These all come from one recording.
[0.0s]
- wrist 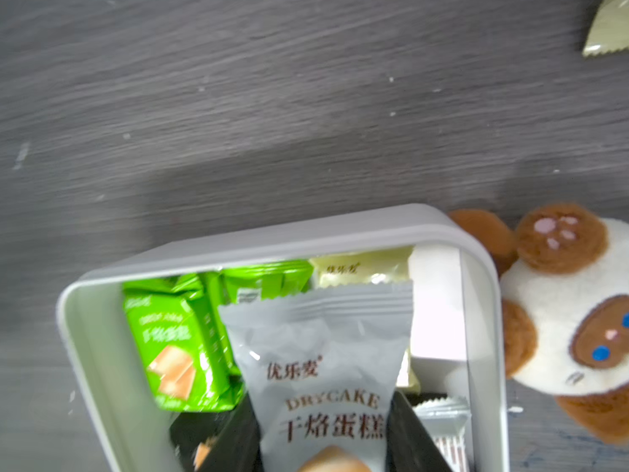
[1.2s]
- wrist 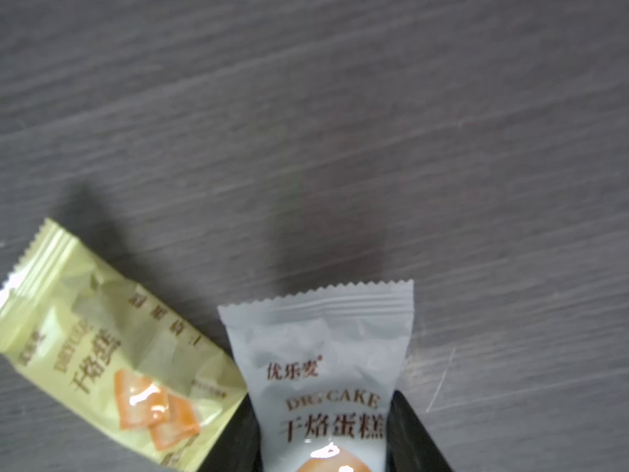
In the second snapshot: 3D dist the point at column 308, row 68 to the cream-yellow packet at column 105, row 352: 106 millimeters
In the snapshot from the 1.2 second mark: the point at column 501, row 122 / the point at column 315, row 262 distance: 73 millimeters
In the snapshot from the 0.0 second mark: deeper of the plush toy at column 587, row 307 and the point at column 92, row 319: the point at column 92, row 319
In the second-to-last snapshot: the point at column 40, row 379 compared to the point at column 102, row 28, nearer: the point at column 102, row 28
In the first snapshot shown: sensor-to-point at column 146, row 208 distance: 186 millimeters
